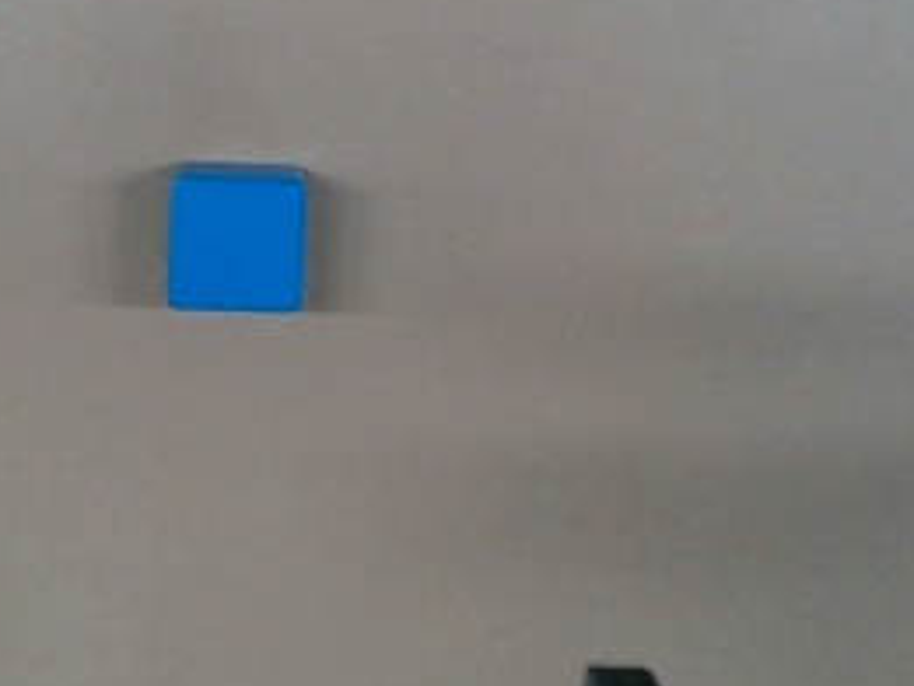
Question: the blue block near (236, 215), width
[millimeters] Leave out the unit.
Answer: 49

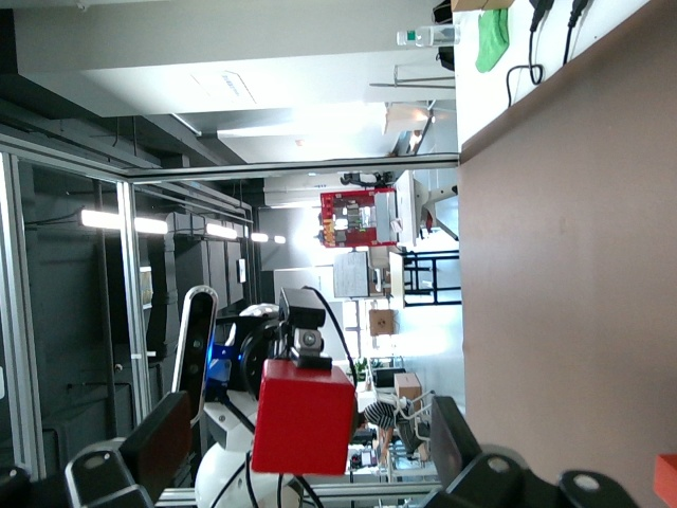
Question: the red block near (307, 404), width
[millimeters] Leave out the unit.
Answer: 63

